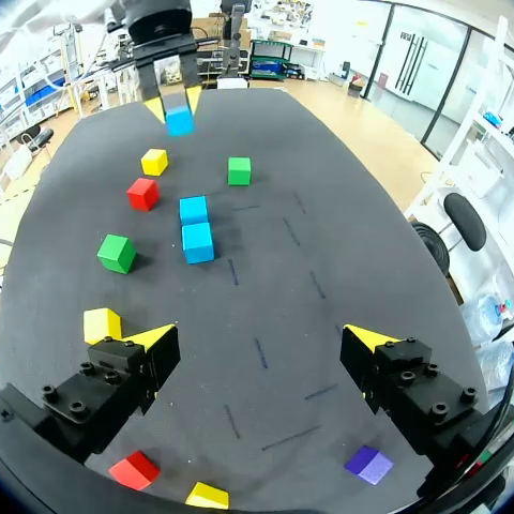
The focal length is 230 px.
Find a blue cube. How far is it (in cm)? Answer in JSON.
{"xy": [198, 245], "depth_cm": 21.6}
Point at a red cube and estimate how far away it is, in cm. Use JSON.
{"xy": [144, 193], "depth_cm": 24.7}
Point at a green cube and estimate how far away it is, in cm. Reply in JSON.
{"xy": [117, 251], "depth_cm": 19.8}
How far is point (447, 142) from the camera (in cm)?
215.1
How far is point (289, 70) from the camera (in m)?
3.018
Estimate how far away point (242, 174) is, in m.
0.298
